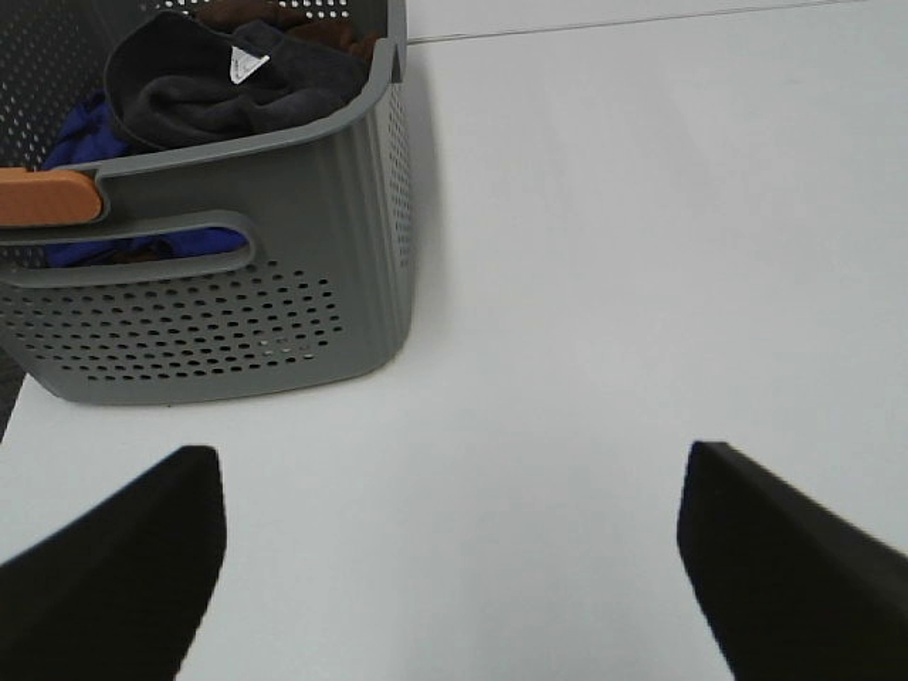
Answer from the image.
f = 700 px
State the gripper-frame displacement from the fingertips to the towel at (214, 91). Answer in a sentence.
Head 5.8 inches to the left, 1.7 inches up and 14.8 inches forward.
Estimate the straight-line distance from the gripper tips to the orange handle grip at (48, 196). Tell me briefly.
Approximately 9.3 inches.
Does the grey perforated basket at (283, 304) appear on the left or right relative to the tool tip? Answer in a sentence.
Pretty sure it's left.
